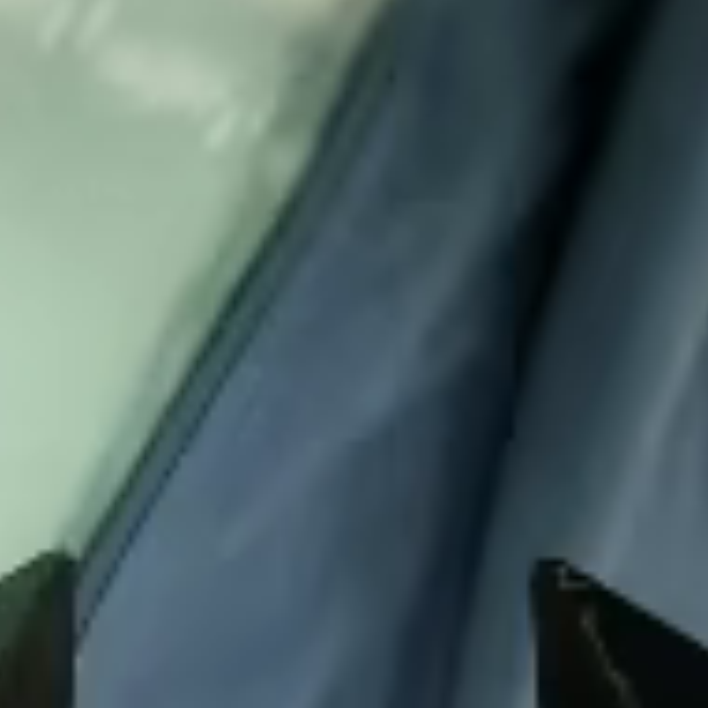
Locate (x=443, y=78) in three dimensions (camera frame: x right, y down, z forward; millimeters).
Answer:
(14, -44, 286)

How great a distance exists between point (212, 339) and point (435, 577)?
0.08 m

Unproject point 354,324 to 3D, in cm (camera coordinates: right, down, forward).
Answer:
(0.0, -0.5, 29.3)

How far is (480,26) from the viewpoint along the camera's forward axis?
287 mm

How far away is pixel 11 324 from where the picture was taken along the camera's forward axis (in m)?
0.25

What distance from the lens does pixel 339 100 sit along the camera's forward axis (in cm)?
27.3

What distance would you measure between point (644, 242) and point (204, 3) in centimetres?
10.6

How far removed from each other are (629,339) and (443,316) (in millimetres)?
38

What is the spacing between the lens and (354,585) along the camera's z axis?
318mm

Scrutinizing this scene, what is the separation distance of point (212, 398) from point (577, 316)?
7.8cm

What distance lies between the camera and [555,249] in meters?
0.32

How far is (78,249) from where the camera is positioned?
25.1 centimetres

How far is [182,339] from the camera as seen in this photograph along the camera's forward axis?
0.886ft

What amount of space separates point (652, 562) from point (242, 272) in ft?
0.48

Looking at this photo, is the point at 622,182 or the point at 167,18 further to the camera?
the point at 622,182

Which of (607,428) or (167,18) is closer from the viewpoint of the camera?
(167,18)

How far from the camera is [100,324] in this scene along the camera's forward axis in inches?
10.20

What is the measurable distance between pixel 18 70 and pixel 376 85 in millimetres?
64

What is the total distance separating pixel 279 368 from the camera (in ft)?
0.94

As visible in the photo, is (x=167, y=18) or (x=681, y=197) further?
(x=681, y=197)

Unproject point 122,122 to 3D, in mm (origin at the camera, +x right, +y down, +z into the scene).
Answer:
(-32, -32, 248)
